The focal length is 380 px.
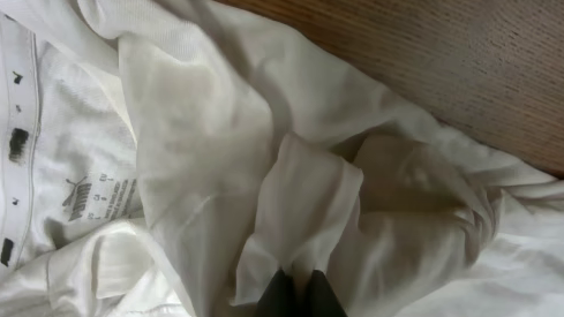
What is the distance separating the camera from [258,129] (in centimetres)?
16.0

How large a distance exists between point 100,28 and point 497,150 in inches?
8.28

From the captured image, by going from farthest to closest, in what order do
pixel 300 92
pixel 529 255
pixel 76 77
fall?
1. pixel 529 255
2. pixel 300 92
3. pixel 76 77

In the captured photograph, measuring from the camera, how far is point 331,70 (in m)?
0.163

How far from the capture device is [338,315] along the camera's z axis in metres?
0.069

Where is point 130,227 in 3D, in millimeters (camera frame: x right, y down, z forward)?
(-67, 31, 170)

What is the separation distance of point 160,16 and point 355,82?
8.5cm

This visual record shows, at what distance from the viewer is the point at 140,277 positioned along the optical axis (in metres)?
0.183

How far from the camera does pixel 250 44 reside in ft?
0.492

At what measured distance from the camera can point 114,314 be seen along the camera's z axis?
0.190 metres

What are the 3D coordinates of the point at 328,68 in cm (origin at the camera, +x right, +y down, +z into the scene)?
(2.0, -3.9, 16.2)

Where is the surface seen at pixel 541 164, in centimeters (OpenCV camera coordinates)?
(16.5, 0.4, 22.8)

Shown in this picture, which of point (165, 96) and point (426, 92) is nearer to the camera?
point (165, 96)

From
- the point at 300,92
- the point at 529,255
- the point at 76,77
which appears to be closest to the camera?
the point at 76,77

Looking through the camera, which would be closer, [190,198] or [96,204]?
[190,198]

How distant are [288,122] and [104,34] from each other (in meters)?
0.082

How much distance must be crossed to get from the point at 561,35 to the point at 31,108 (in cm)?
24.2

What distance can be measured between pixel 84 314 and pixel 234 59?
0.424 feet

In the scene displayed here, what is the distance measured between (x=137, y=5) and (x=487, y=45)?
154 millimetres

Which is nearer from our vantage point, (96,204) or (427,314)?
(96,204)

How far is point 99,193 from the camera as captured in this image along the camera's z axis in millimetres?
172

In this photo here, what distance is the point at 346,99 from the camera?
175 millimetres

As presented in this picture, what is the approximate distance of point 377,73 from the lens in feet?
0.554
